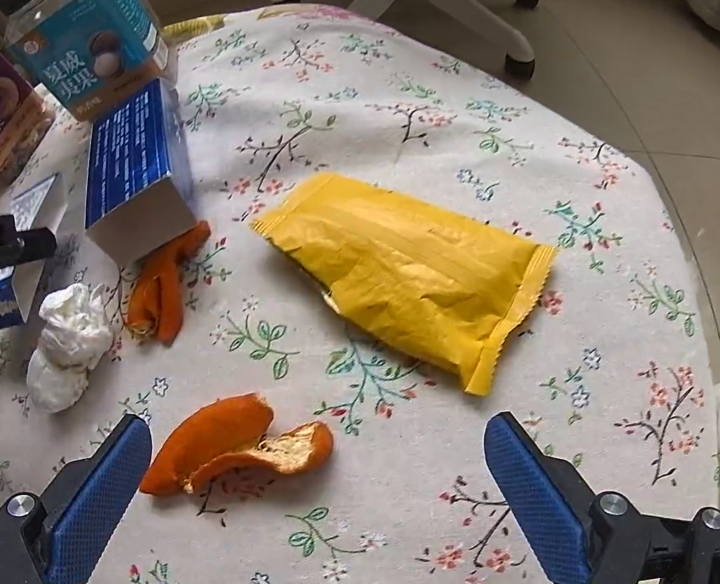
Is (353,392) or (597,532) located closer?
(597,532)

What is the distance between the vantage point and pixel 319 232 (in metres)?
0.181

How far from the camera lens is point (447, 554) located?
0.448 ft

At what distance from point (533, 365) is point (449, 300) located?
0.047m

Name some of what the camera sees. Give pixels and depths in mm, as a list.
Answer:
- crumpled white tissue [69,343]: 163 mm
- yellow snack wrapper [408,276]: 167 mm
- larger blue carton [136,162]: 171 mm
- curled orange peel [234,447]: 154 mm

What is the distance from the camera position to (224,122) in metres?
0.240

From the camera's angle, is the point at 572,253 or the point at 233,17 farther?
the point at 233,17

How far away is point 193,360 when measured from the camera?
18.3 centimetres

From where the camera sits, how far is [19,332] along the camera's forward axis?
0.204 metres

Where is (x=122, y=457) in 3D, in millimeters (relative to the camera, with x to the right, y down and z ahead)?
(-58, 41, 84)

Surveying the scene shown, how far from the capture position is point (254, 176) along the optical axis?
226mm

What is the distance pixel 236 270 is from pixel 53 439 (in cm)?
14.4

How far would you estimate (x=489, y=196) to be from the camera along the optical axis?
0.659 feet

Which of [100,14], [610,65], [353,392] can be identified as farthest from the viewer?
[610,65]

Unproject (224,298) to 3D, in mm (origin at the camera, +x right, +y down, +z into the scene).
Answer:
(-66, 3, 195)

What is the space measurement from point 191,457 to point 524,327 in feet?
0.497

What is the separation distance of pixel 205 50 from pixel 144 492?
1.082ft

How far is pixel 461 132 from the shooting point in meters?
0.220
